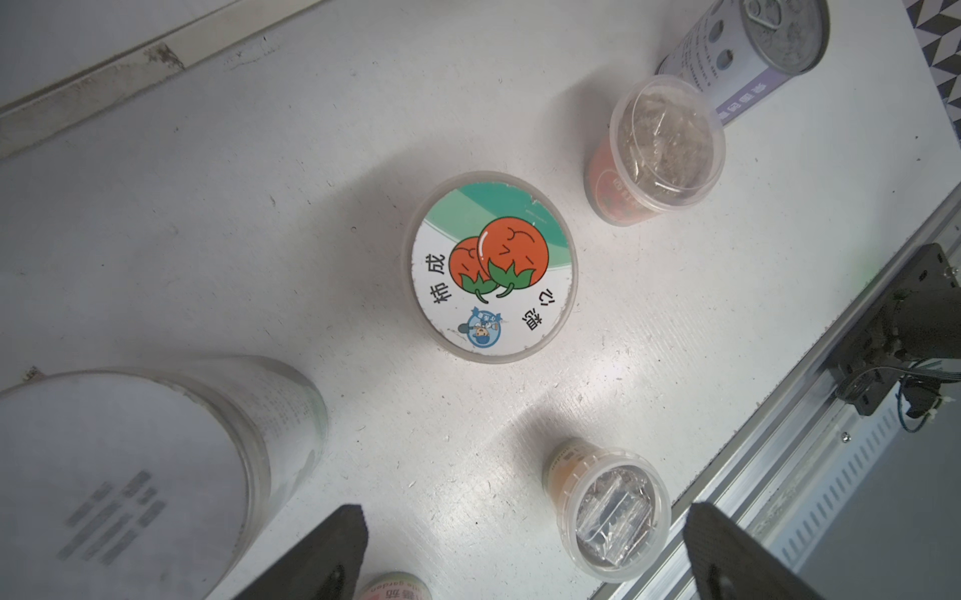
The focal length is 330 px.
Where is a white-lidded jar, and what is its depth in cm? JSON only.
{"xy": [605, 490], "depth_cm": 19.8}
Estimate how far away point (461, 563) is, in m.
0.232
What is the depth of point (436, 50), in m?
0.235
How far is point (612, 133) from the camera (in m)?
0.208
